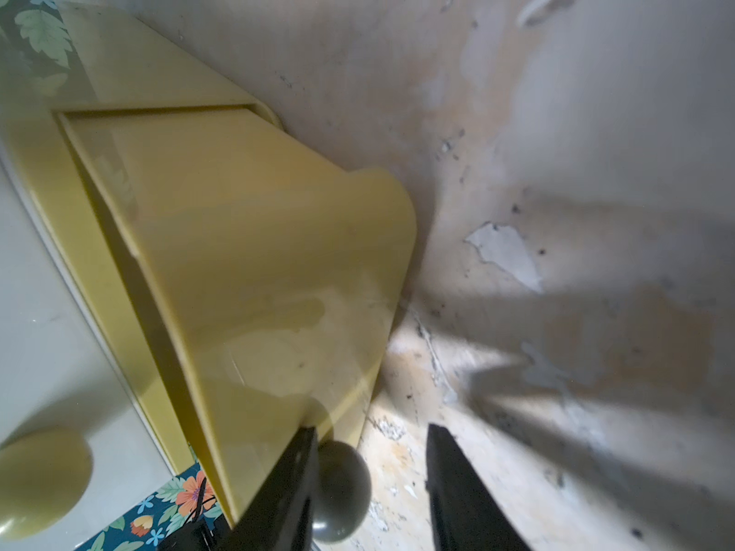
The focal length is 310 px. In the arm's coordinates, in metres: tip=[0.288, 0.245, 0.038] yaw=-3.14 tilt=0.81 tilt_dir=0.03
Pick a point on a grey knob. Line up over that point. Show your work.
Grey knob: at (339, 491)
Spot straight below the gripper: (422, 389)
Gap right in the picture ≈ -0.001 m
Gap up in the picture ≈ -0.013 m
Picture right, in the arm's axes = (cos(yaw), sin(yaw)) = (cos(-3.14), sin(-3.14)) = (-1.000, -0.002)
Picture up, in the arm's axes = (-sin(yaw), cos(yaw)) = (0.002, -1.000)
Move = gap right · picture right + gap up · picture up = -0.001 · (-1.000, -0.002) + (-0.013) · (0.002, -1.000) = (0.001, 0.013) m
New position = tip + move = (0.288, 0.245) + (0.001, 0.013) = (0.289, 0.258) m
Distance to move = √(0.001² + 0.013²) = 0.013 m
Lined up before the move (within 0.02 m)? 0.013 < 0.02, so yes
